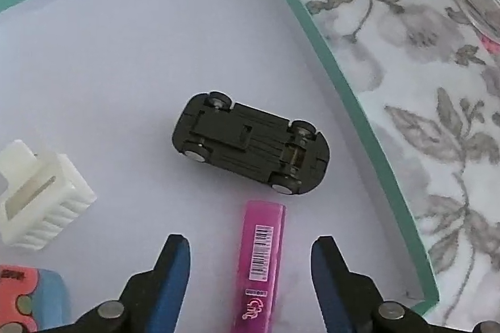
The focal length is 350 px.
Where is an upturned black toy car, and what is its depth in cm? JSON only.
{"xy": [250, 141], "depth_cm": 16.2}
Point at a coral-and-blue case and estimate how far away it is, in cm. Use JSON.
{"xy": [28, 292], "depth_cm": 13.7}
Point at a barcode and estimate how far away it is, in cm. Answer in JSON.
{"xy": [259, 274], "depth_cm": 15.2}
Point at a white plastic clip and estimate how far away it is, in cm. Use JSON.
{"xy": [42, 201], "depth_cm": 14.6}
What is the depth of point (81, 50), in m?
0.21
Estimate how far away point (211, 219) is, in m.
0.17
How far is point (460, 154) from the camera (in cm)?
18.8
